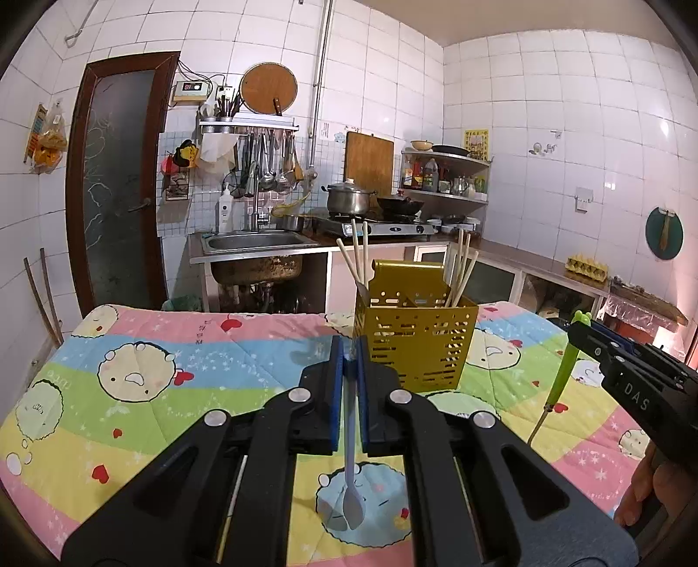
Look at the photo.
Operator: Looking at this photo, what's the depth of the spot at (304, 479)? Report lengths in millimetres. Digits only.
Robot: 203
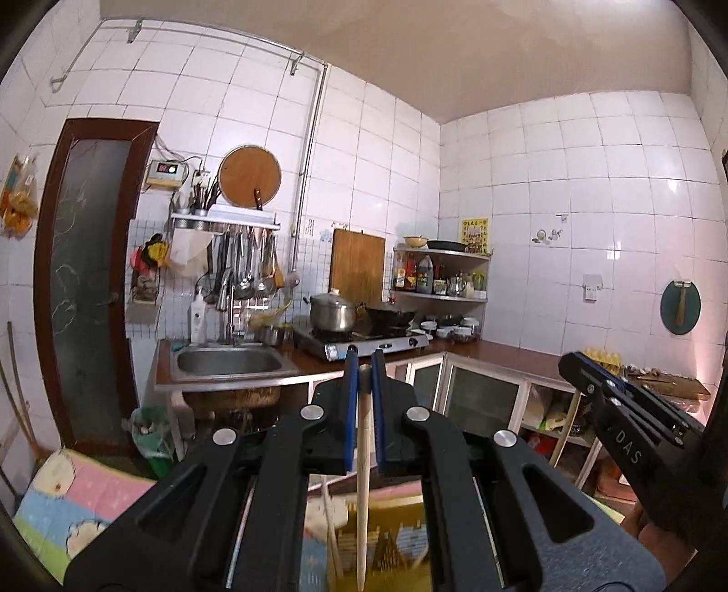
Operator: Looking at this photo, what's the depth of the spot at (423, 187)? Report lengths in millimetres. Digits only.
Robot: 2275
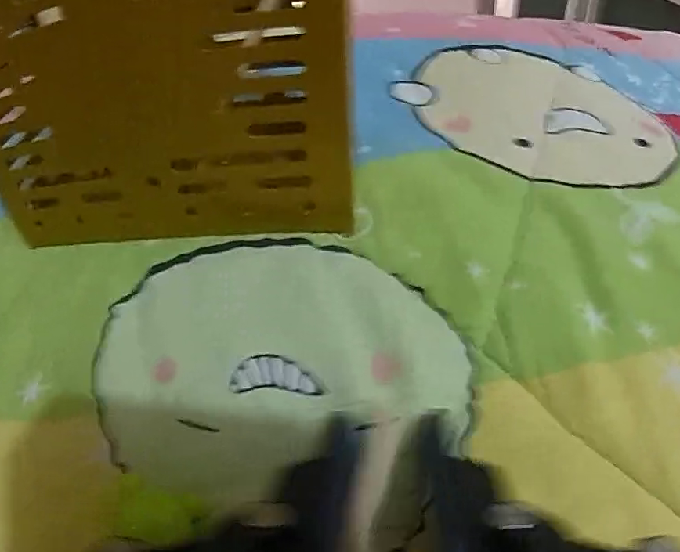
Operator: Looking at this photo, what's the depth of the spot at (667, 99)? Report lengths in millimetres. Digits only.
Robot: 237
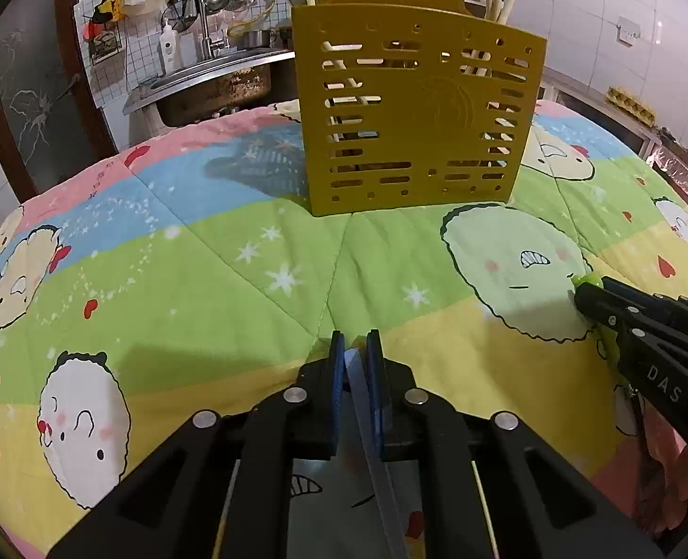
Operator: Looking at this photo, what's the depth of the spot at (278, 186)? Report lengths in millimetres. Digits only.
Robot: 202
